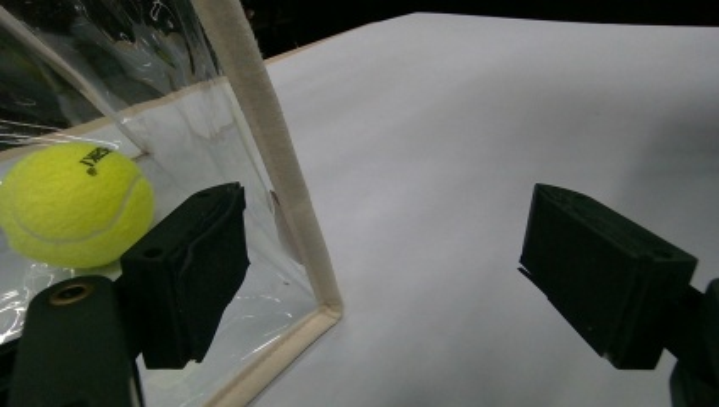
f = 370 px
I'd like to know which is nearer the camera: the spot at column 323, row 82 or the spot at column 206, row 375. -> the spot at column 206, row 375
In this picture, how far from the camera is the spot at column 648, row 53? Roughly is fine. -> approx. 40cm
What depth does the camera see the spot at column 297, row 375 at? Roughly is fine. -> approx. 15cm
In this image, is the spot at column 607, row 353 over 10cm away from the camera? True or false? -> false
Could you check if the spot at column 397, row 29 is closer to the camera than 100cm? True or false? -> true
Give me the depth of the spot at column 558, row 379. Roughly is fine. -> approx. 14cm
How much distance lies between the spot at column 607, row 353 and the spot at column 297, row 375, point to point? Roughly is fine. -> approx. 11cm
